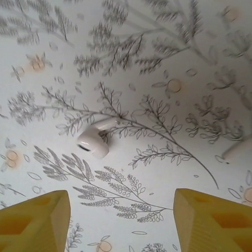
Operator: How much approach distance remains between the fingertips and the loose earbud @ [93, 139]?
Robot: 63mm.
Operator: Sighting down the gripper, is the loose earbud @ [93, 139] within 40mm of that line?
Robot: Yes.
